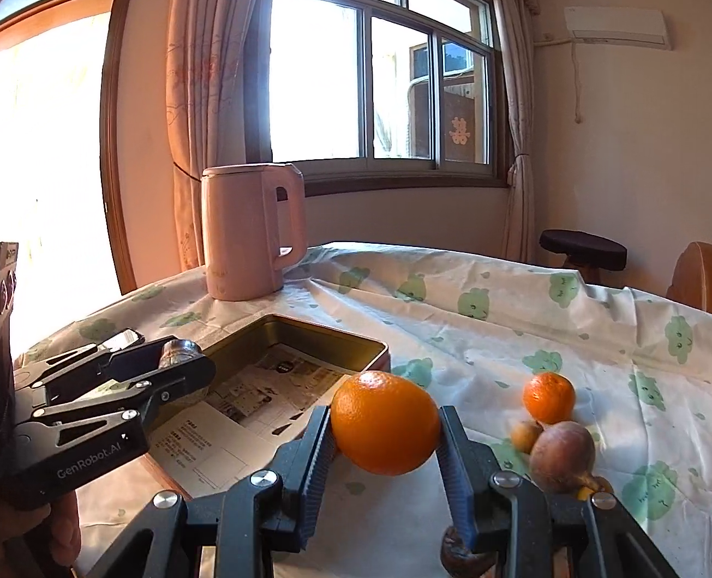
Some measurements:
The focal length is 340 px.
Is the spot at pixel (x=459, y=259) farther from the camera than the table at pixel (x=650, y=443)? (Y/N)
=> Y
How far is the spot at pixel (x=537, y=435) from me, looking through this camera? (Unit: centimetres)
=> Close to 19.5 centimeters.
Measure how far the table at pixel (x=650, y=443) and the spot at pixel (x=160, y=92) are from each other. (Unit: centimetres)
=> I'd say 138.1 centimeters.
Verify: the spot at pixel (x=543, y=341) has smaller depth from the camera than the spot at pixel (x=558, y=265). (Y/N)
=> Y
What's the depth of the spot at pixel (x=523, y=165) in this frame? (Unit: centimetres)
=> The camera is 201.1 centimeters from the spot at pixel (x=523, y=165).
